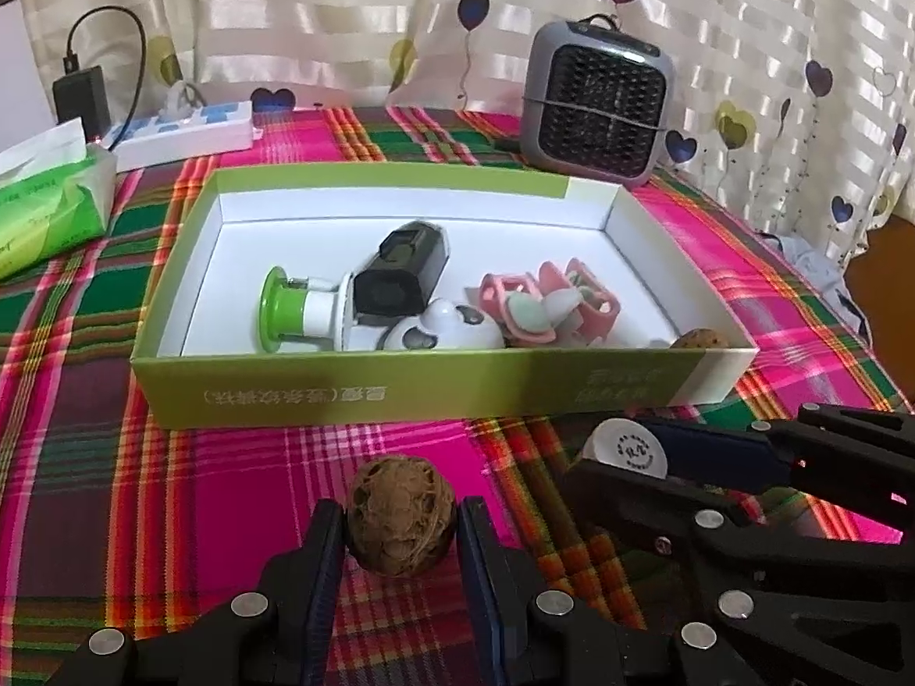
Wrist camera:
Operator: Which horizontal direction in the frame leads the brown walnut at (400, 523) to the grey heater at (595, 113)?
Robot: right
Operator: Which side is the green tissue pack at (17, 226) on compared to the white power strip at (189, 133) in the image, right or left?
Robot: left
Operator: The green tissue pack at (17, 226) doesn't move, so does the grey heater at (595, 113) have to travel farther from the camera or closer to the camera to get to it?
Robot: closer
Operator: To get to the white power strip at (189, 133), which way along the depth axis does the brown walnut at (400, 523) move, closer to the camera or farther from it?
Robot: farther
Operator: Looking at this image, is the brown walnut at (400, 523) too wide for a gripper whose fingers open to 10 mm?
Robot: yes
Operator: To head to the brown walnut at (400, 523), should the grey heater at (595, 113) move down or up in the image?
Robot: down
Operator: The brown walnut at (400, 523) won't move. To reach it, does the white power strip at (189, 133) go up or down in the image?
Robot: down
